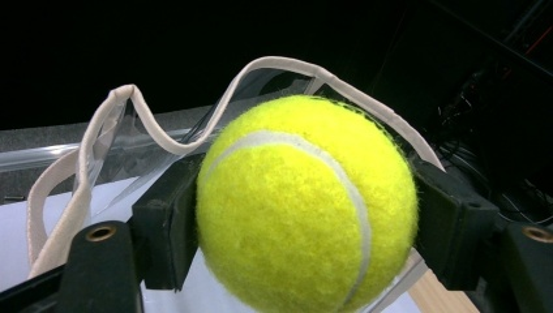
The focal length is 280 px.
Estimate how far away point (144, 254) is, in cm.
6.7
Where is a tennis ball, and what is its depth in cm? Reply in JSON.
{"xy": [307, 201], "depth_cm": 6.3}
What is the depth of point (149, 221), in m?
0.067
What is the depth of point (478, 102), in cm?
157.1
